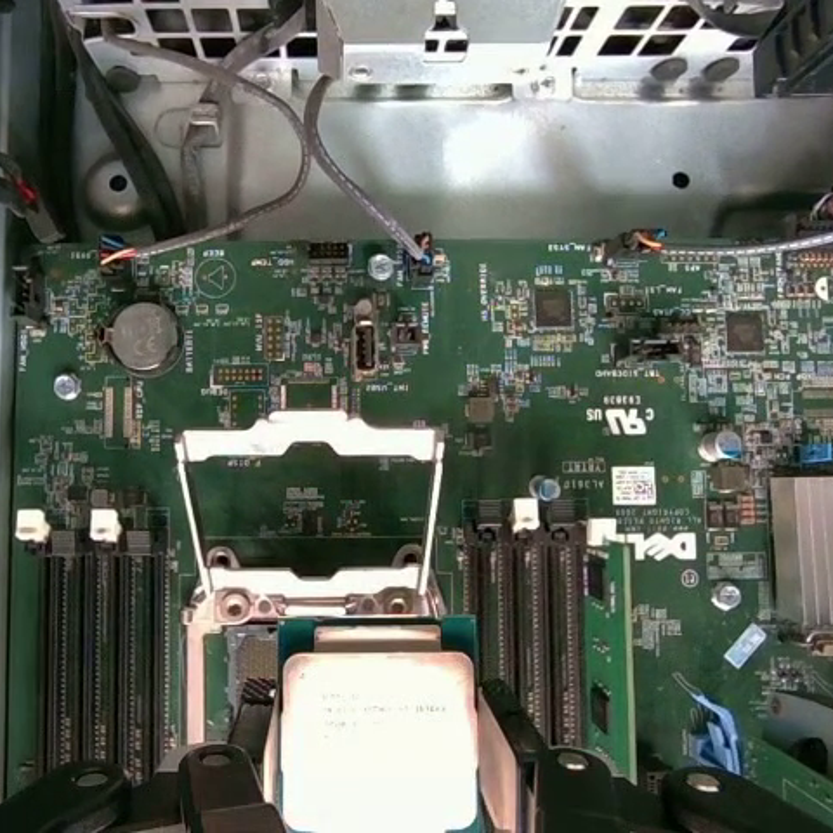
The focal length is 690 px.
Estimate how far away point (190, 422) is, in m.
0.21
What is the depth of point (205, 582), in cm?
18.4
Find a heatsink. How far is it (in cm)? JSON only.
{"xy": [826, 547], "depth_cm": 19.1}
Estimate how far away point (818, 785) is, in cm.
15.5
